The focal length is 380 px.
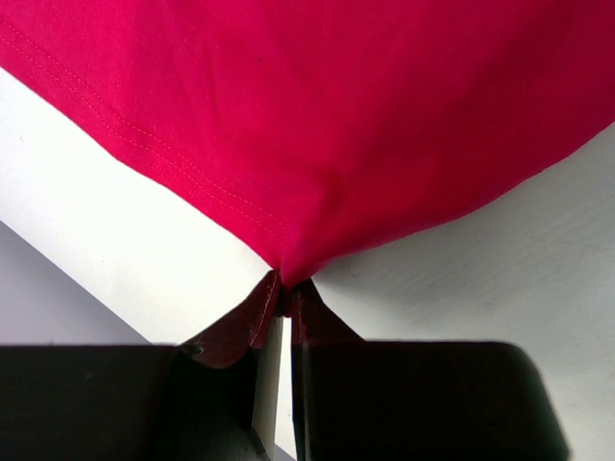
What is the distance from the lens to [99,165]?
18.3 centimetres

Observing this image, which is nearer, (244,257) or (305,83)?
(305,83)

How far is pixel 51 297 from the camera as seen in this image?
12.36 inches

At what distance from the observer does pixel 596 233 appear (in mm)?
89

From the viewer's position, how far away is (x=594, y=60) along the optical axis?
0.070 m

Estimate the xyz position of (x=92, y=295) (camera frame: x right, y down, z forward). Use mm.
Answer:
(-185, 52, 327)

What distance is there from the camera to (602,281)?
0.313 feet

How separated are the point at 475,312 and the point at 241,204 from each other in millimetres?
89

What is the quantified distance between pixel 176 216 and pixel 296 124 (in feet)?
0.305

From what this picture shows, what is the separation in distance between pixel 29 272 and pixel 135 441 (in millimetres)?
356

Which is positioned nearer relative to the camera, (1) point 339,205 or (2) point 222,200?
(1) point 339,205

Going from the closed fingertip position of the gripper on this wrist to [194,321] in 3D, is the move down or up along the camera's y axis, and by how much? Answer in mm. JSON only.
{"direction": "down", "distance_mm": 37}

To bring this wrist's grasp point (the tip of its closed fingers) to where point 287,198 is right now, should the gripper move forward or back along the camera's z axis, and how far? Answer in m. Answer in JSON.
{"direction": "back", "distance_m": 0.023}

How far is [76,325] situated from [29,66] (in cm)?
23.0

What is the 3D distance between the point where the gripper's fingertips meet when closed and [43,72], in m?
0.130

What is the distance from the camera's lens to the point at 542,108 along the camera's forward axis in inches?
3.08

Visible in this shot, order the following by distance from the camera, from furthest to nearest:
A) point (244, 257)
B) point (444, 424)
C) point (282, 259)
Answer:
point (244, 257) > point (282, 259) > point (444, 424)

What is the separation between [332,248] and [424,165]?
0.131 ft

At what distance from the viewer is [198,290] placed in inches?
8.29

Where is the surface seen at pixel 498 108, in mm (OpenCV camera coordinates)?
(43, -28, 82)

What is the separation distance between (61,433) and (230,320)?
6.5cm

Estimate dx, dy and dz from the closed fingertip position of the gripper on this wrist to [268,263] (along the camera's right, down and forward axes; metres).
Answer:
(-0.009, -0.006, 0.003)

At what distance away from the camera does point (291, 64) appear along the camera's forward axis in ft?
0.321

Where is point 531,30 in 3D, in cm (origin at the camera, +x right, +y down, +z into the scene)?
(4.3, -3.9, 7.0)

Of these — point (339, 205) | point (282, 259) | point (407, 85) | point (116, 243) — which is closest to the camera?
point (407, 85)

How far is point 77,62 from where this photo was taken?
0.139 meters

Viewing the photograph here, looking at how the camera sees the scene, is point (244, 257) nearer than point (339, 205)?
No
